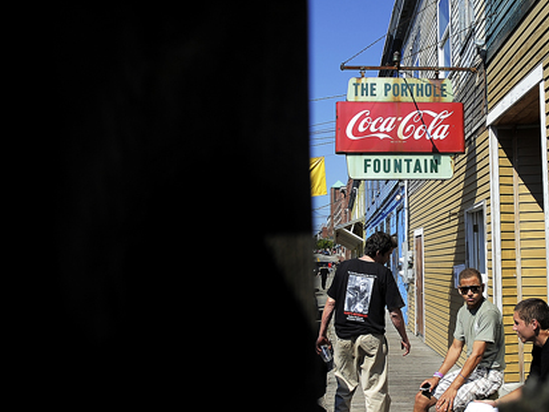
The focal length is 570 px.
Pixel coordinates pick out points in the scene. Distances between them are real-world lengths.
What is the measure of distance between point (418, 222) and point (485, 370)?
799 cm

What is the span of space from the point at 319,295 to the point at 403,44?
45.4 feet

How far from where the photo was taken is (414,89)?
6.78 m

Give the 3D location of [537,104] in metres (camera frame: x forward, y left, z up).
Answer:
(5.16, -2.47, 0.96)

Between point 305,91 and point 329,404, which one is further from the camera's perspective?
point 329,404

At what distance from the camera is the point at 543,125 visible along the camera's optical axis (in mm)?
4745

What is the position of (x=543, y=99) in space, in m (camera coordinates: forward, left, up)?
(4.63, -2.26, 0.91)

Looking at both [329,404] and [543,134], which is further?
[329,404]

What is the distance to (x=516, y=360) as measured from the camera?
18.4 feet

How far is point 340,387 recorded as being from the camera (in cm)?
488

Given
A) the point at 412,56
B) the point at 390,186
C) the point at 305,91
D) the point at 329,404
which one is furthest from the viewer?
the point at 390,186

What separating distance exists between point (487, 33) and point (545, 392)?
650 centimetres

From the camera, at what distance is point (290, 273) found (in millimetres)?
686

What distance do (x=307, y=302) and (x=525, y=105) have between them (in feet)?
17.3

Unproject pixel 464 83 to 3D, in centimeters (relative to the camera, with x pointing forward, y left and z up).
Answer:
(742, -252, 163)

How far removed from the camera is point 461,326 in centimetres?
455

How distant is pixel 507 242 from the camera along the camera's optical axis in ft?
18.7

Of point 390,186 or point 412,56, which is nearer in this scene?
point 412,56

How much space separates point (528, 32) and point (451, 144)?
1820mm

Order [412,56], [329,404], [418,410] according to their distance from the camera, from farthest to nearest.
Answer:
[412,56]
[329,404]
[418,410]

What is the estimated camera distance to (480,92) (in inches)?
261

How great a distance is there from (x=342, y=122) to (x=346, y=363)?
3.10 meters

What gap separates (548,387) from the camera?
22.6 inches
